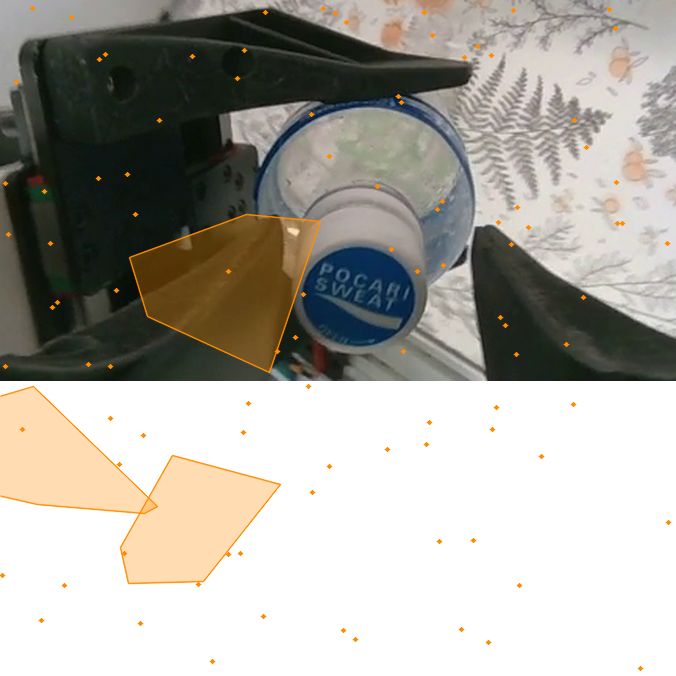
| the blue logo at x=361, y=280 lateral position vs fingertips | 0.3 cm to the left |
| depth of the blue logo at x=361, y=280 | 12.9 cm |
